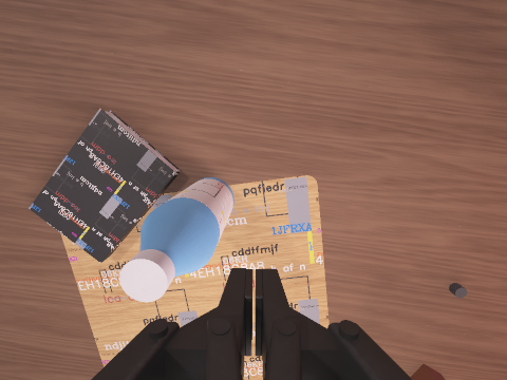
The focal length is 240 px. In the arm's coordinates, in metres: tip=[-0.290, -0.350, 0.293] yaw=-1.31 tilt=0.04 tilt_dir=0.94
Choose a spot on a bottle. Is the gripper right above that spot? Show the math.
Bottle: pixel (177, 239)
Going straight down, the gripper lands at: (259, 180)
Offset right in the image: about -0.059 m
Offset up in the image: about -0.014 m
Image right, in the arm's axes = (cos(yaw), sin(yaw)) = (cos(-1.31), sin(-1.31)) = (0.258, -0.966)
Image up, in the arm's axes = (-sin(yaw), cos(yaw)) = (0.966, 0.258)
Move = offset right * image right + offset up * image up = -0.059 * (0.258, -0.966) + (-0.014) * (0.966, 0.258) = (-0.029, 0.053) m
New position = tip + move = (-0.290, -0.350) + (-0.029, 0.053) = (-0.319, -0.297) m
Distance to move = sqrt((-0.029)^2 + 0.053^2) = 0.060 m
Lined up (within 0.02 m)? 0.060 >= 0.02, so no
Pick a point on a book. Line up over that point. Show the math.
Book: pixel (104, 186)
Going straight down, the gripper lands at: (259, 180)
Offset right in the image: about -0.213 m
Offset up in the image: about -0.006 m
Image right, in the arm's axes = (cos(yaw), sin(yaw)) = (cos(-1.31), sin(-1.31)) = (0.258, -0.966)
Image up, in the arm's axes = (-sin(yaw), cos(yaw)) = (0.966, 0.258)
Move = offset right * image right + offset up * image up = -0.213 * (0.258, -0.966) + (-0.006) * (0.966, 0.258) = (-0.061, 0.204) m
New position = tip + move = (-0.290, -0.350) + (-0.061, 0.204) = (-0.351, -0.146) m
Distance to move = sqrt((-0.061)^2 + 0.204^2) = 0.213 m
Lined up to begin with (within 0.02 m)? 0.213 >= 0.02, so no
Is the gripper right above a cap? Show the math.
Cap: pixel (457, 290)
Going straight down, the gripper lands at: (259, 180)
Offset right in the image: about 0.294 m
Offset up in the image: about -0.161 m
Image right, in the arm's axes = (cos(yaw), sin(yaw)) = (cos(-1.31), sin(-1.31)) = (0.258, -0.966)
Image up, in the arm's axes = (-sin(yaw), cos(yaw)) = (0.966, 0.258)
Move = offset right * image right + offset up * image up = 0.294 * (0.258, -0.966) + (-0.161) * (0.966, 0.258) = (-0.080, -0.326) m
New position = tip + move = (-0.290, -0.350) + (-0.080, -0.326) = (-0.370, -0.676) m
Distance to move = sqrt((-0.080)^2 + (-0.326)^2) = 0.336 m
Lined up (within 0.02 m)? 0.336 >= 0.02, so no
